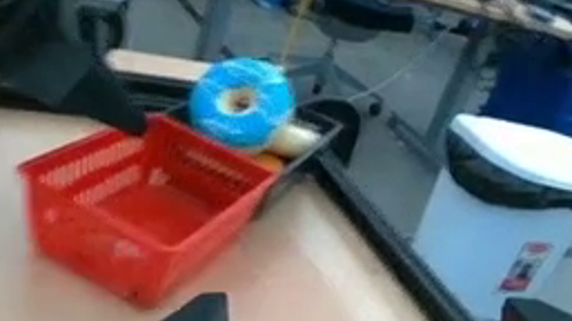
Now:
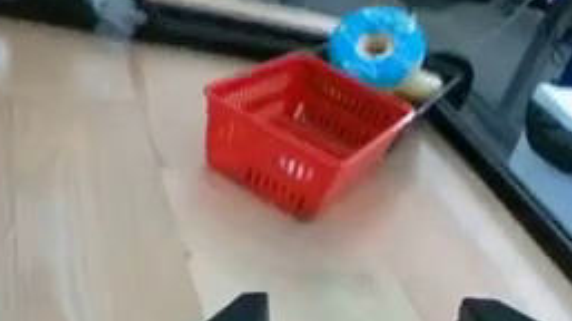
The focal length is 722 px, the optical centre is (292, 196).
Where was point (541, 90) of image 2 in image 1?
[458, 121]
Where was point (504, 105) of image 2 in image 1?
[431, 133]
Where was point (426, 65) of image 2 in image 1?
[300, 117]
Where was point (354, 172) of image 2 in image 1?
[203, 250]
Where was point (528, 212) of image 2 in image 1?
[409, 276]
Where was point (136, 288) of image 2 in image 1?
out of view
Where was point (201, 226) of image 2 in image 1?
out of view
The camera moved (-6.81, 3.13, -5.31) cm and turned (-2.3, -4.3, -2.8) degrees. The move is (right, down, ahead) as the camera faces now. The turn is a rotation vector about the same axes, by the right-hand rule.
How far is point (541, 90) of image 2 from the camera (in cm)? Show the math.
Same point in image 1: (458, 121)
Lens distortion: small
Corrected for the turn = (458, 121) rotated by (2.3, 4.3, 2.8) degrees = (521, 99)
Parallax in x = 521 - 541 = -20 px
Pixels from centre = 521 - 292 = 229 px
Depth = (focal length * move right - pixels from centre * move ahead) / parallax = (722 * (-6.81) - 229 * (-5.31)) / (-20) = (-4916.82 - (-1215.99)) / (-20) = -3700.83 / (-20) = 185.0 cm
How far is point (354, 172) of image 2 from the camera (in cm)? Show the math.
Same point in image 1: (203, 250)
Lens distortion: small
Corrected for the turn = (203, 250) rotated by (2.3, 4.3, 2.8) degrees = (256, 218)
Parallax in x = 256 - 354 = -98 px
Pixels from centre = 256 - 292 = -36 px
Depth = (focal length * move right - pixels from centre * move ahead) / parallax = (722 * (-6.81) - (-36) * (-5.31)) / (-98) = (-4916.82 - 191.16) / (-98) = -5107.98 / (-98) = 52.1 cm
